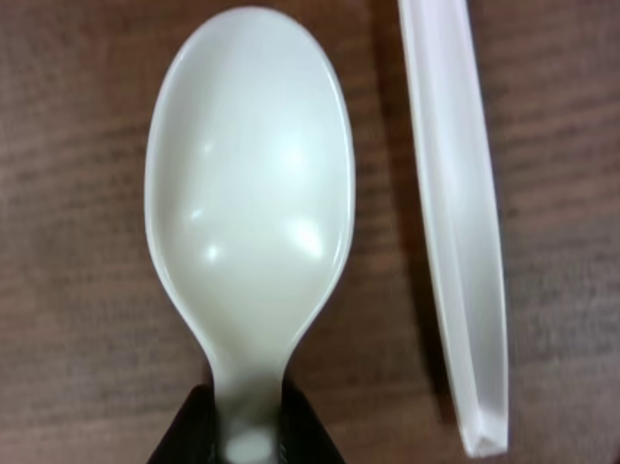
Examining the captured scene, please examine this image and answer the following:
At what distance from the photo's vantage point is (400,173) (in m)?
0.081

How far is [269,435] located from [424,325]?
0.125ft

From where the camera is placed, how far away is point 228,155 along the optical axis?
0.242ft

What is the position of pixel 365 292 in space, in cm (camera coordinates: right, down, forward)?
(1.0, 1.1, 8.8)

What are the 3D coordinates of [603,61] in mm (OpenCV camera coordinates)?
(44, -26, 78)

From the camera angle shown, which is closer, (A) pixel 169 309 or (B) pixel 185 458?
(B) pixel 185 458

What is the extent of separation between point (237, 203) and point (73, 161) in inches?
1.20

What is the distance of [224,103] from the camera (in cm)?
7.1

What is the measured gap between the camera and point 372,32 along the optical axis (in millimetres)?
74

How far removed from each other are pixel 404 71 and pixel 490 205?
2.6 cm

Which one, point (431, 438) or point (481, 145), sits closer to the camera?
point (481, 145)

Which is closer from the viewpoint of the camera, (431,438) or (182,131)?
(182,131)

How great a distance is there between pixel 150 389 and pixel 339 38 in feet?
0.248

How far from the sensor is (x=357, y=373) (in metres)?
0.094

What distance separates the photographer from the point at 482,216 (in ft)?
0.273

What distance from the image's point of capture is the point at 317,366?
9.3cm

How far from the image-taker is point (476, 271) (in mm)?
86

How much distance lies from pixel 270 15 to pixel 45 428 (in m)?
0.096

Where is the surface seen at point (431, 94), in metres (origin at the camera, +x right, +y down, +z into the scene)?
(0.019, -0.021, 0.077)

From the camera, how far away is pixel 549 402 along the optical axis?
98mm

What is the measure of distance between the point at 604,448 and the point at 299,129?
0.090 metres
